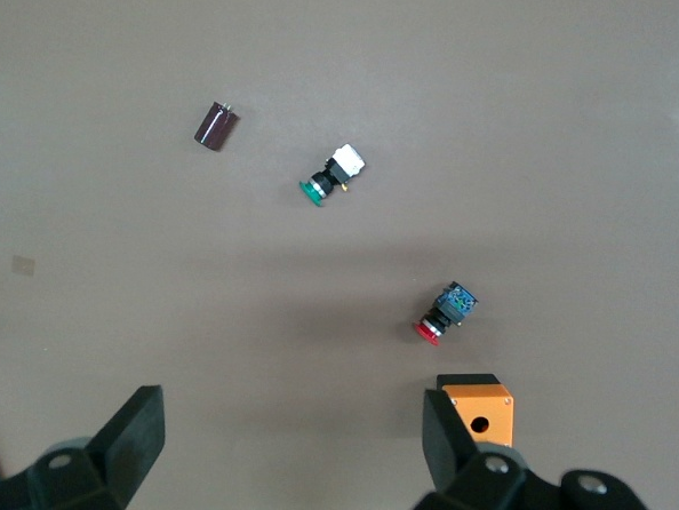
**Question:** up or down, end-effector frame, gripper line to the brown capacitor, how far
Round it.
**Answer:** 15 centimetres up

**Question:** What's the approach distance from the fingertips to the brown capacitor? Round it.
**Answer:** 38 centimetres

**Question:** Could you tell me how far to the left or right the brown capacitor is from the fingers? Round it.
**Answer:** 11 centimetres left

